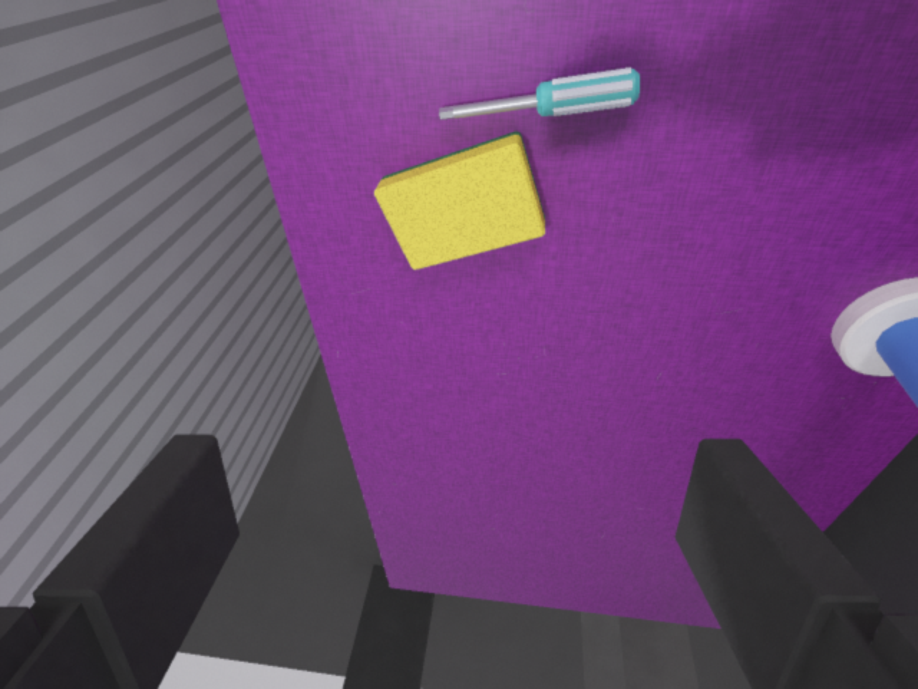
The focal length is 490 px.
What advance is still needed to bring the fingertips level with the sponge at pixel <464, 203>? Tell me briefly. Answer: Close to 11.7 inches.
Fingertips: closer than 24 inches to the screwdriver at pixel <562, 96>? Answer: yep
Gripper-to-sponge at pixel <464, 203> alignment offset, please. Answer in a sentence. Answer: Correction is 0.1 inches to the right and 0.2 inches up.
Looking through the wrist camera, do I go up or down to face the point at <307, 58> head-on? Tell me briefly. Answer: Up, in the image.
